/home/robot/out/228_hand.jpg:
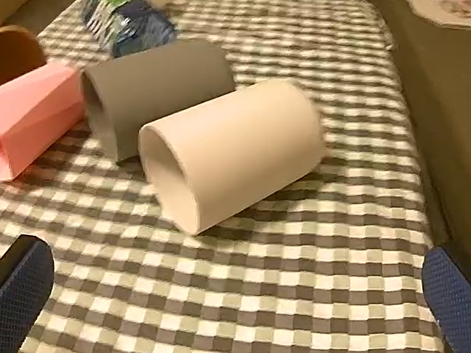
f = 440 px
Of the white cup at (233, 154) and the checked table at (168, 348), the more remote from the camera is the white cup.
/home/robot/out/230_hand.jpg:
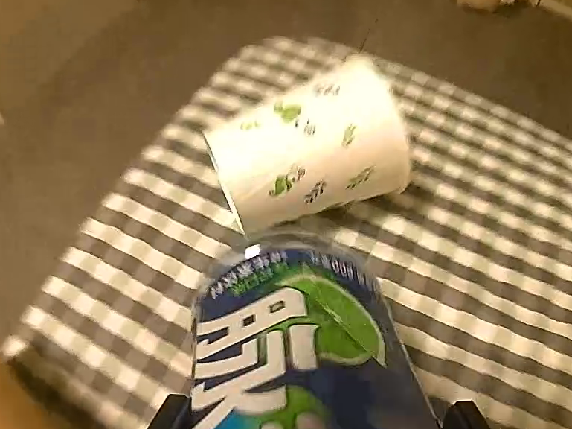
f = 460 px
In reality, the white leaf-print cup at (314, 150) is 58 millimeters wide.
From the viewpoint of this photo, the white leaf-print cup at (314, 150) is 188 millimeters away.
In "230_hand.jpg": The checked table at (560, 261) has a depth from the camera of 238 millimeters.
